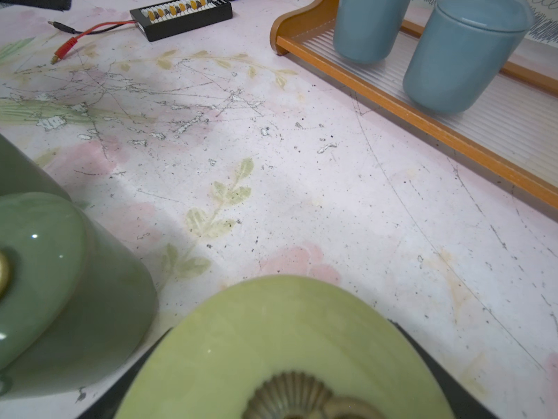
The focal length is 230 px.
Prompt: How far is point (533, 277) from where the picture was taken? Roughly is fine.
Response: 17 centimeters

Prompt: How far does point (66, 354) lie from the point of view of this shot? Roughly is fine.
Response: 10 centimeters

Prompt: What depth would a depth sensor at the camera report for point (144, 184)? Roughly is fine.
Response: 21 centimeters

Prompt: In terms of distance from the camera, does point (263, 106) exceed point (98, 283)? Reply YES or NO.
Response: YES

Prompt: Please tell me whether point (62, 120) or point (55, 258) is farther from the camera.
Response: point (62, 120)

